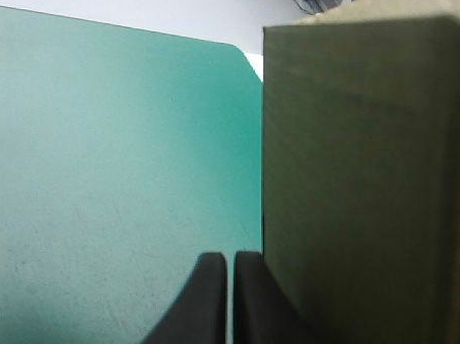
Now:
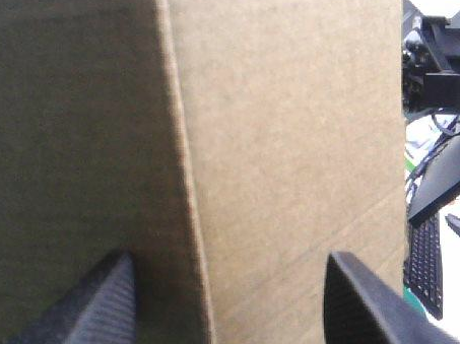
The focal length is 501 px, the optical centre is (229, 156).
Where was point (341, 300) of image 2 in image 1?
on the gripper
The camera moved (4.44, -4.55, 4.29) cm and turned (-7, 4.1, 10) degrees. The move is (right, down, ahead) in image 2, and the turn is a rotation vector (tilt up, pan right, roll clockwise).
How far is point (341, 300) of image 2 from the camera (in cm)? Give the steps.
Same point in image 1: it moves with the camera, so can't triangulate
Estimated depth ≈ 10.4 cm
